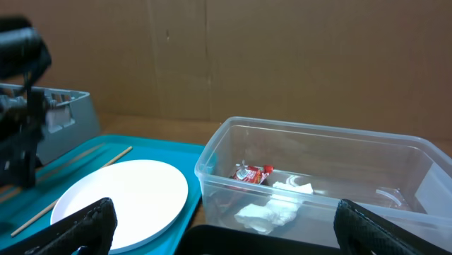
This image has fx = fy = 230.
* **forward fingertip travel left to the teal tray seen at [176, 153]:** 35 centimetres.
* **the plate seen at [145, 186] offset from the fingertips along pointing direction:** 23 centimetres.
